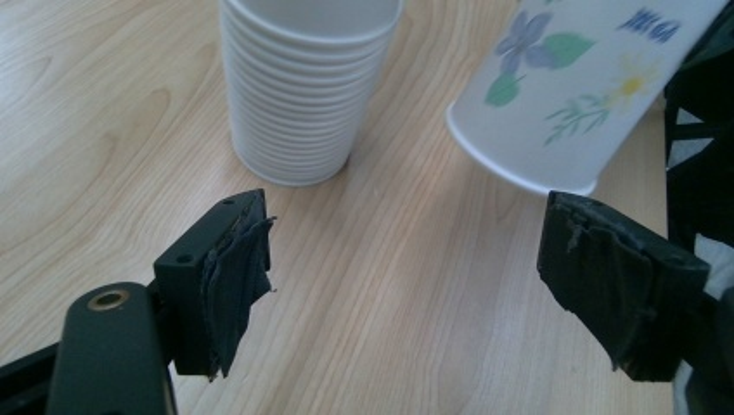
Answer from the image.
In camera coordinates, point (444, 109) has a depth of 28 cm.
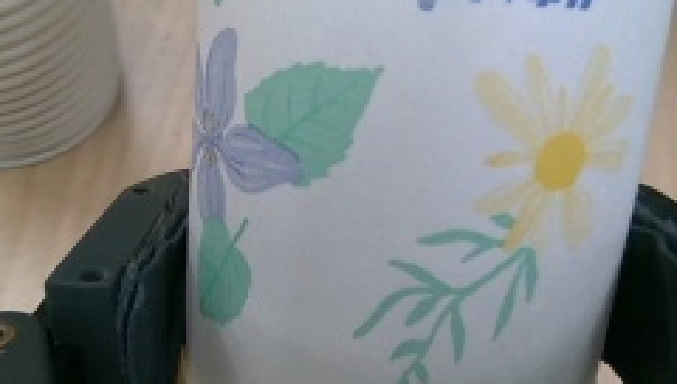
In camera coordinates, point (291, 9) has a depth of 6 cm.
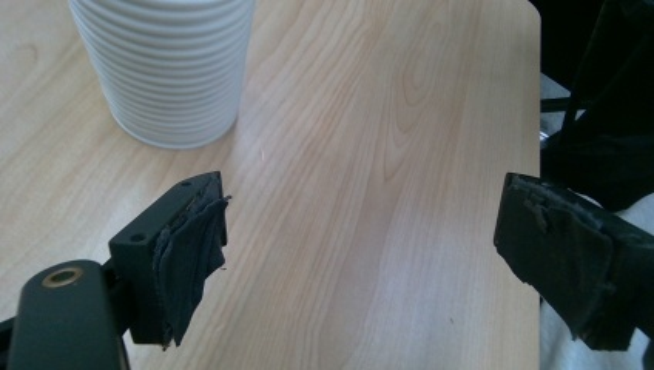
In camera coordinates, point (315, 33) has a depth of 27 cm.
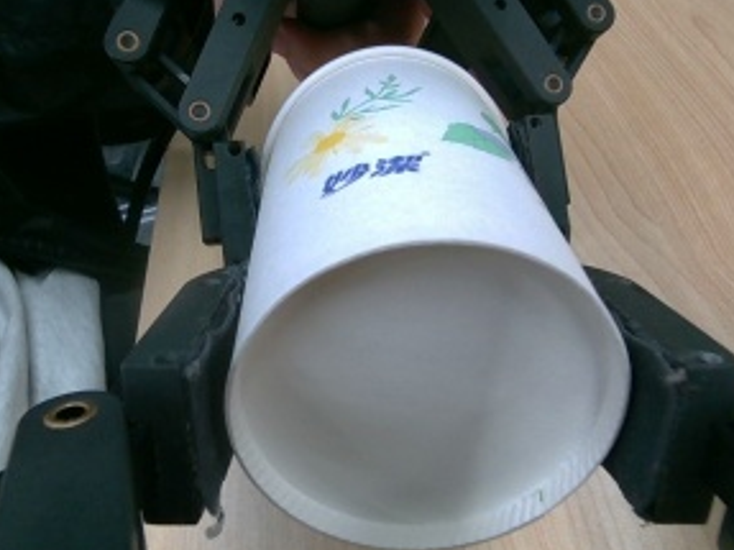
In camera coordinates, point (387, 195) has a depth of 7 cm.
